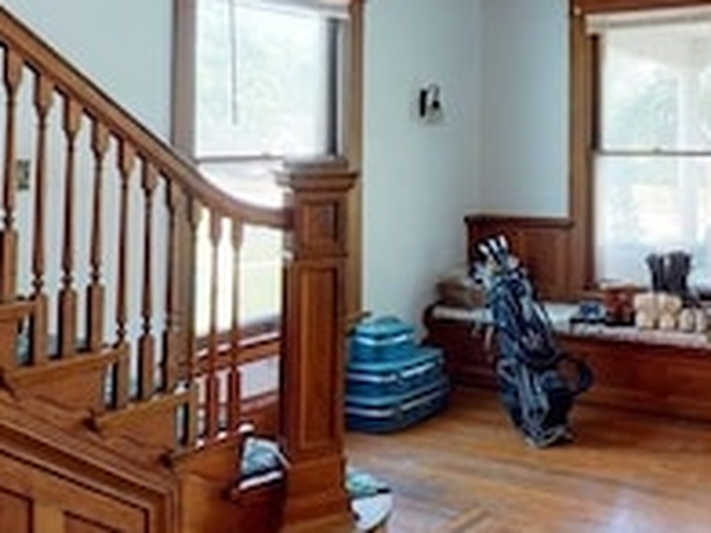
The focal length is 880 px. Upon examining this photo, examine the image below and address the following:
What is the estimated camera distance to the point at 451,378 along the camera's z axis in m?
5.51

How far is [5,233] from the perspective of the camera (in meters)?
2.75

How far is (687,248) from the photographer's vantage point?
4.95m

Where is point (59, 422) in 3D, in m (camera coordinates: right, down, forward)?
(-0.72, 0.39, 2.86)

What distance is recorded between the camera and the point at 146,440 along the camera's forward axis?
3063mm

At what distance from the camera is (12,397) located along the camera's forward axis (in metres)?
2.77

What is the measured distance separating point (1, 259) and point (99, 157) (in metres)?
0.35

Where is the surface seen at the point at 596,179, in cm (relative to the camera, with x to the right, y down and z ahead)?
(147, -51, 525)

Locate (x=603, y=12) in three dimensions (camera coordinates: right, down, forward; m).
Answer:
(1.47, -1.52, 5.01)

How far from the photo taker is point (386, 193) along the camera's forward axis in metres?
5.26

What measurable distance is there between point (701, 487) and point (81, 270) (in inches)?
112

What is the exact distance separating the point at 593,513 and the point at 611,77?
2737 millimetres

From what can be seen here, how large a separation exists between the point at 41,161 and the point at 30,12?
148cm

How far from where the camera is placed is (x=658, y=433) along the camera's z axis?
171 inches

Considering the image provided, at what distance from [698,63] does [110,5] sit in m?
3.01

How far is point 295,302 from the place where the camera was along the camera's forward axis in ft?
10.5

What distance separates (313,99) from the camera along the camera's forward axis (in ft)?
16.3
